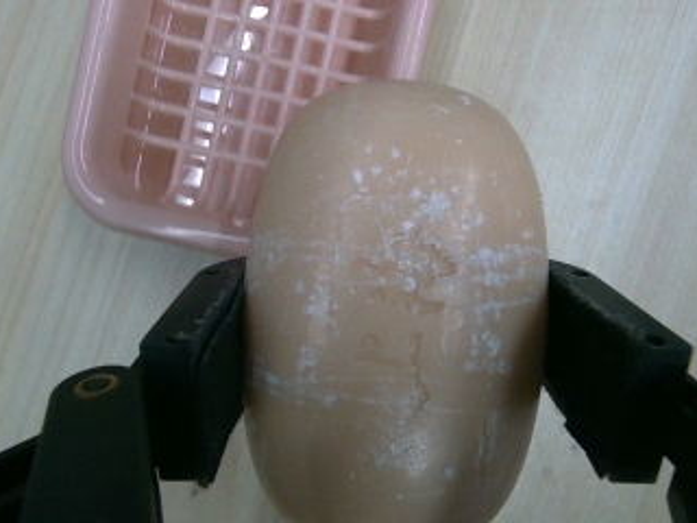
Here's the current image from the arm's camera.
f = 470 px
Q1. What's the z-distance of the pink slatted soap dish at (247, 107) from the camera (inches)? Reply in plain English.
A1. From the viewpoint of this photo, the pink slatted soap dish at (247, 107) is 5.7 in away.

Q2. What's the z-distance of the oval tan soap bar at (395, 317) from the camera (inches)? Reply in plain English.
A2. From the viewpoint of this photo, the oval tan soap bar at (395, 317) is 2.8 in away.

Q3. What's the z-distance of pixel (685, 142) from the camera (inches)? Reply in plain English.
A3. From the viewpoint of this photo, pixel (685, 142) is 5.9 in away.

